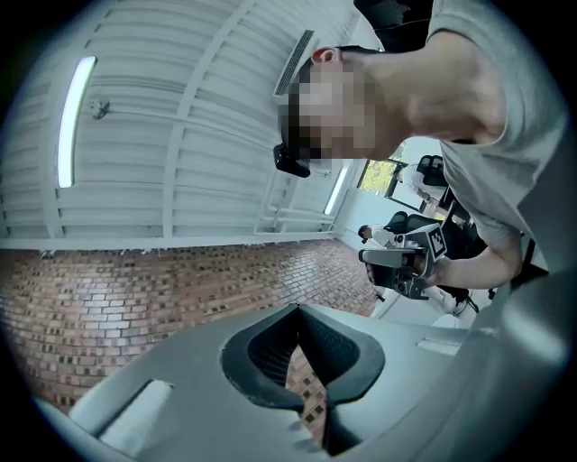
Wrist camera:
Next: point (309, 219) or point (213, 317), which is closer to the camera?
Point (213, 317).

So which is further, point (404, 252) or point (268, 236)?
Point (268, 236).

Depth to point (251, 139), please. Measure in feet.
~5.0 ft.

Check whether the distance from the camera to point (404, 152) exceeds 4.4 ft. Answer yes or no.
Yes.

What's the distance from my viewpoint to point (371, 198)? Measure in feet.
~9.5 ft.

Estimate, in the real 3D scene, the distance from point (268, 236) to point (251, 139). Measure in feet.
~4.7 ft.

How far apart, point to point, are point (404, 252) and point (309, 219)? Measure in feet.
~8.5 ft.

